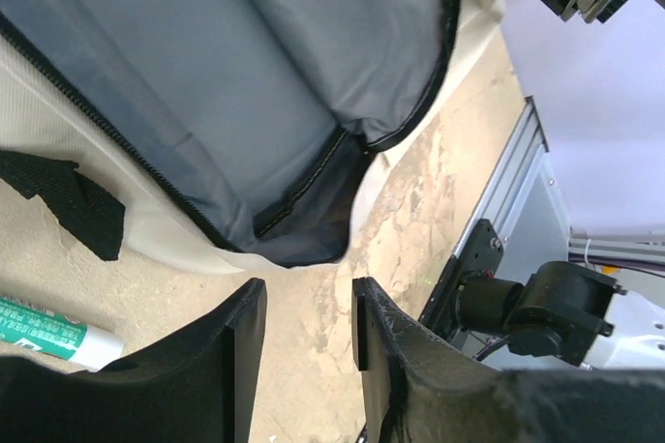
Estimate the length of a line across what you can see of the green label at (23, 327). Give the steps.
Real span ≈ 1.8 cm
Edge pixels: (18, 344), (31, 305)
Apparent span = √((31 - 18)² + (344 - 305)²) = 41 px
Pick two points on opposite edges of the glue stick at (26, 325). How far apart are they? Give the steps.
Real span ≈ 1.9 cm
Edge pixels: (20, 345), (33, 305)
Apparent span = √((33 - 20)² + (345 - 305)²) = 42 px
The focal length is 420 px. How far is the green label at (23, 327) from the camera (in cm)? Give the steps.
Depth = focal length · real span / apparent span = 420 · 1.8 / 41 = 18.4 cm
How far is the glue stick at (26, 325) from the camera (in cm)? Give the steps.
Depth = focal length · real span / apparent span = 420 · 1.9 / 42 = 19.0 cm
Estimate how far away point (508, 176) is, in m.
0.56
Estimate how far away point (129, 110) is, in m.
0.17
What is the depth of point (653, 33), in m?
0.45
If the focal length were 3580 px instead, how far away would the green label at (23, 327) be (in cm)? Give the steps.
Depth = focal length · real span / apparent span = 3580 · 1.8 / 41 = 157.2 cm
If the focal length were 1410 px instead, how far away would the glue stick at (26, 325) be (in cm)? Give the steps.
Depth = focal length · real span / apparent span = 1410 · 1.9 / 42 = 63.8 cm
